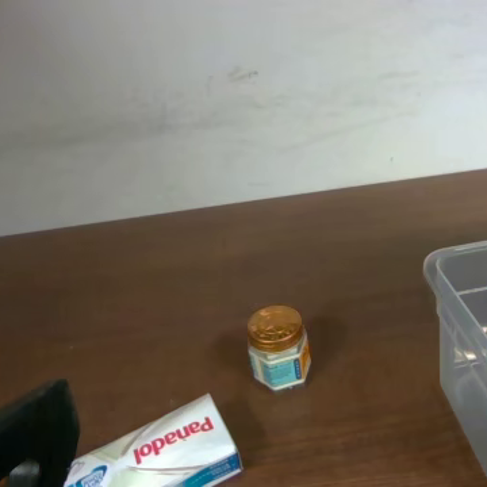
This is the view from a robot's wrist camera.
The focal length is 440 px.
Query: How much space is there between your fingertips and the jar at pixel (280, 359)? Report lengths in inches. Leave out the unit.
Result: 8.6
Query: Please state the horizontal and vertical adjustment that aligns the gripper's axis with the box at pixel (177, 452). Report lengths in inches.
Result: left by 2.6, down by 6.0
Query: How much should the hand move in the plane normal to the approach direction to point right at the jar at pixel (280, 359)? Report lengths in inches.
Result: left by 0.3, down by 5.3
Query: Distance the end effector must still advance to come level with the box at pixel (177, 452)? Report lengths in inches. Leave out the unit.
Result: 4.2
